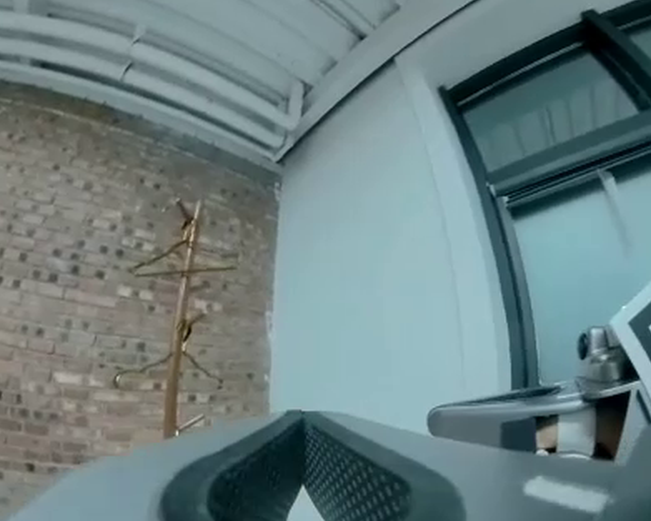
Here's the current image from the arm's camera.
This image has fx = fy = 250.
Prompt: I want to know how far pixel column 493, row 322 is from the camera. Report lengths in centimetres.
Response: 60.7 centimetres.

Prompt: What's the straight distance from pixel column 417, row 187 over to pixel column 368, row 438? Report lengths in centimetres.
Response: 95.8 centimetres.

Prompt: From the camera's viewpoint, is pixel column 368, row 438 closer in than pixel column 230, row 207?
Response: Yes.

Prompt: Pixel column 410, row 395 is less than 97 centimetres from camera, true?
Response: Yes.

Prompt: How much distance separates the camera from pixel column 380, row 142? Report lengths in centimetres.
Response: 111.6 centimetres.

